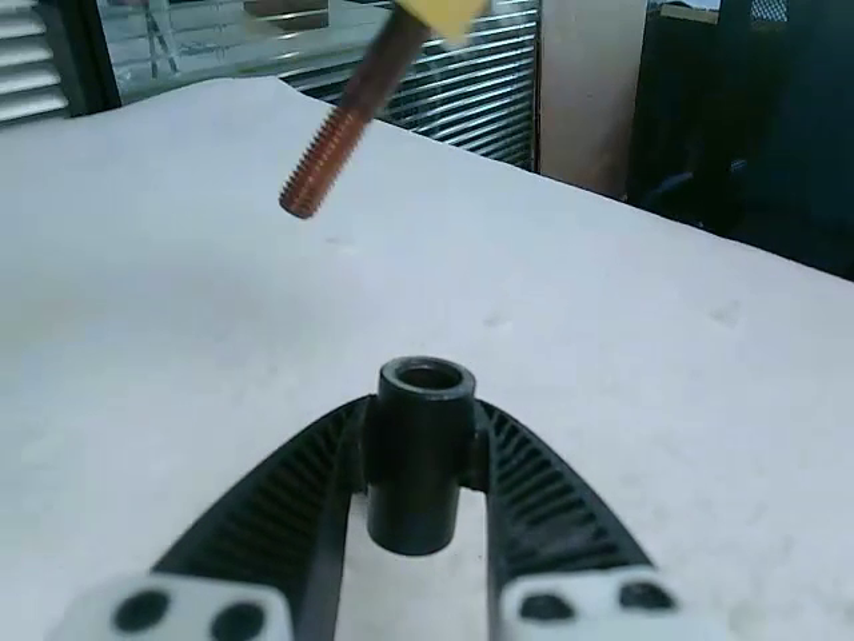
[request] how far away is the black sleeve seen at 416,498 from the camera in this shot
[reply] 12.5 centimeters
[request] Okay, and how long is the black sleeve seen at 416,498?
[reply] 4.3 centimeters
[request] I need the width of the black sleeve seen at 416,498.
[reply] 2.2 centimeters
